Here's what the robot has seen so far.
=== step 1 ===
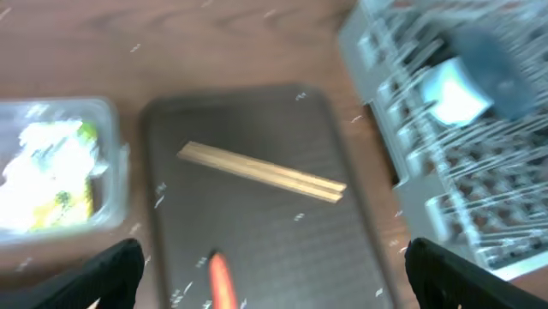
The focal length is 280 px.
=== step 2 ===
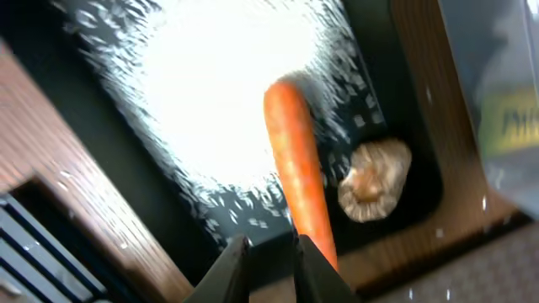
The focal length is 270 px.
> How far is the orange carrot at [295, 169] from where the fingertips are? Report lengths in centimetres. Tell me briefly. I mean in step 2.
7.4cm away.
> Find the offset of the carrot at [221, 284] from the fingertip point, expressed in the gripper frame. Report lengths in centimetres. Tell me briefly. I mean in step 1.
Estimate: 6.5cm left, 21.2cm down and 16.0cm forward.
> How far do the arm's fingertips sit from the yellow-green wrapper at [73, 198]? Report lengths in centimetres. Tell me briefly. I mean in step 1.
roughly 32.9cm
